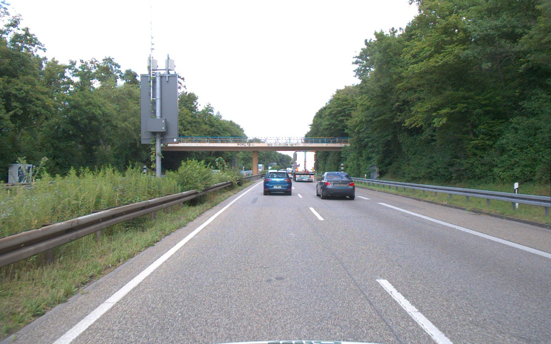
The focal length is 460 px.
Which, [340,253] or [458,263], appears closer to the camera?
[458,263]

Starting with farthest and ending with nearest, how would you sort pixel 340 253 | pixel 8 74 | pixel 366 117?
pixel 366 117, pixel 8 74, pixel 340 253

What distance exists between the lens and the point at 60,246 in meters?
6.29

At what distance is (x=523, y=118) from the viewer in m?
24.5

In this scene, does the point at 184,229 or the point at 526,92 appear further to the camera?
the point at 526,92

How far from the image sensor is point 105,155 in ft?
176

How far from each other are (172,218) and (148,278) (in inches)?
277

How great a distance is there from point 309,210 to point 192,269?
1129 centimetres

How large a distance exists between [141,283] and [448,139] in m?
25.9

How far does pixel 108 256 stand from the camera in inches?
297

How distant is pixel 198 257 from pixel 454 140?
2668cm

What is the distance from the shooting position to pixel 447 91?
26403mm

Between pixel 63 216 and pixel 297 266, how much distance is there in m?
3.96

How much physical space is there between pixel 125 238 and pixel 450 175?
2590cm

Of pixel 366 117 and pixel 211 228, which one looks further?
pixel 366 117

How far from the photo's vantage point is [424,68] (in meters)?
25.5

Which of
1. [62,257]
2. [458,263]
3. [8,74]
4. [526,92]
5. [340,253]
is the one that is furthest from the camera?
[8,74]

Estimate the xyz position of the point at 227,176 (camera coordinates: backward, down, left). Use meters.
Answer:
(-32.38, 0.50, 3.67)

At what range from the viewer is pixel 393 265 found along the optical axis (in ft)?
25.1

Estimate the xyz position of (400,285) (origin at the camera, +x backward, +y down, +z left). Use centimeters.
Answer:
(-633, 151, -165)

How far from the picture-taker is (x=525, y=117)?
25762 mm

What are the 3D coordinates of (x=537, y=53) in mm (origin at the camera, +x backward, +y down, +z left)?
(-22432, -5333, -12441)

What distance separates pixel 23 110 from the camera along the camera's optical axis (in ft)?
107
